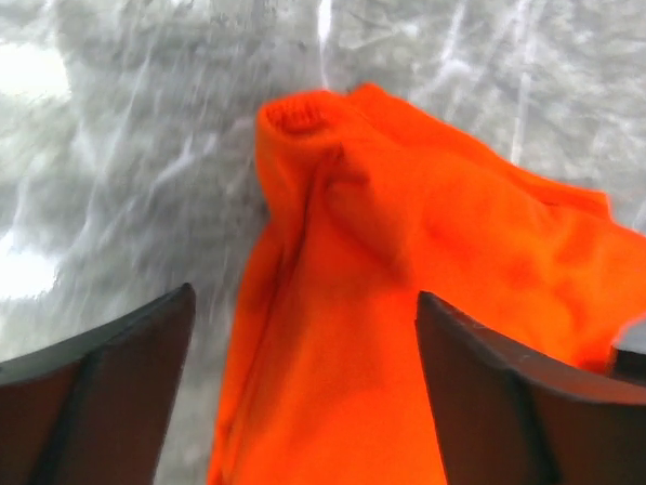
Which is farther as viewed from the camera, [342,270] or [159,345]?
[342,270]

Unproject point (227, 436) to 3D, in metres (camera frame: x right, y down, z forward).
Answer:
(-0.043, 0.088, 0.190)

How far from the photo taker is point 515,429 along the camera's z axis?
74 millimetres

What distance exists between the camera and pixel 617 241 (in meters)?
0.224

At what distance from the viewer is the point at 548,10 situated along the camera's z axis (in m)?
0.200

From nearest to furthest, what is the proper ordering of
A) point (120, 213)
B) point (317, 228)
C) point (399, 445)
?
point (120, 213) < point (317, 228) < point (399, 445)

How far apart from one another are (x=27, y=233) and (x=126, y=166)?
3.9 centimetres

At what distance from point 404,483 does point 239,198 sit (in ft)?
0.513

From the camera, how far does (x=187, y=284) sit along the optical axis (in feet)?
0.513

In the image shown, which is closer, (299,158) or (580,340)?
(299,158)

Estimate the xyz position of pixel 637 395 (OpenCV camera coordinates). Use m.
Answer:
(0.045, 0.022, 0.060)

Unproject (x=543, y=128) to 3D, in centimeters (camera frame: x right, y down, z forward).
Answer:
(11.6, -6.0, 22.2)

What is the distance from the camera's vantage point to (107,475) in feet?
0.297

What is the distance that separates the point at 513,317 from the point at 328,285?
0.340ft

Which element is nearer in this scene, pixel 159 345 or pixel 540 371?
pixel 540 371

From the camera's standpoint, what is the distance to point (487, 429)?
86 mm

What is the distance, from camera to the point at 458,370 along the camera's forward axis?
10.5 centimetres

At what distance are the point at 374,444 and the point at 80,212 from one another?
0.157 m

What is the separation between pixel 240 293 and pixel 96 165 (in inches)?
2.89

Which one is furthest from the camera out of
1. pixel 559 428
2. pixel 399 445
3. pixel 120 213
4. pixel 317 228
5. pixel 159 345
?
pixel 399 445

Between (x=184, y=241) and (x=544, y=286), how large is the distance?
0.173 meters

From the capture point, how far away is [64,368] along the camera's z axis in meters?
0.078

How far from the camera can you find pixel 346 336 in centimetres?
18.1
